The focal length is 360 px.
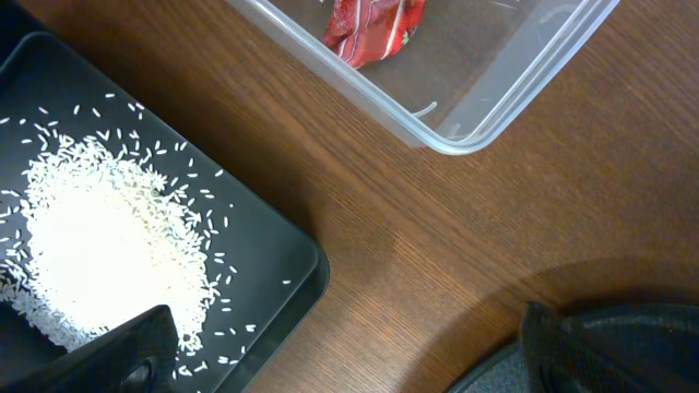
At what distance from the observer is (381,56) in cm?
22.9

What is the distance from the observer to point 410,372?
0.254m

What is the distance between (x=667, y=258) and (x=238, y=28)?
346 mm

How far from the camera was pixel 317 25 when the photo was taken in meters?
0.244

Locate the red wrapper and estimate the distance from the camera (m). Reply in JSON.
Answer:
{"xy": [371, 22], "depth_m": 0.214}

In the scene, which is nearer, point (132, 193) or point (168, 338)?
point (168, 338)

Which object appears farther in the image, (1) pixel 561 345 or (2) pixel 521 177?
(2) pixel 521 177

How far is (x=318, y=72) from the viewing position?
24.3 cm

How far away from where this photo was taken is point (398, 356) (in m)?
0.253

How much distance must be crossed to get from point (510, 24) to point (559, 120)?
76 millimetres

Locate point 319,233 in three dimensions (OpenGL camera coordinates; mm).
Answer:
(-22, -25, -248)

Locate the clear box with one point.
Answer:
[470, 138]

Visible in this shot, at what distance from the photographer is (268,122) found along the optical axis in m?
0.245

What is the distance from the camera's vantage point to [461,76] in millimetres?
246

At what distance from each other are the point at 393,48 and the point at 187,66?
0.141m

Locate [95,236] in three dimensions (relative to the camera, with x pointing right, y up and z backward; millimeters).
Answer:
(-174, -26, -239)

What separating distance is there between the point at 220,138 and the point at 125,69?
0.081 metres

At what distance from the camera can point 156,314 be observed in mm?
87

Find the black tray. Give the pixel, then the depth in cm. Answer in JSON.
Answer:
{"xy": [295, 257], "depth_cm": 24.4}
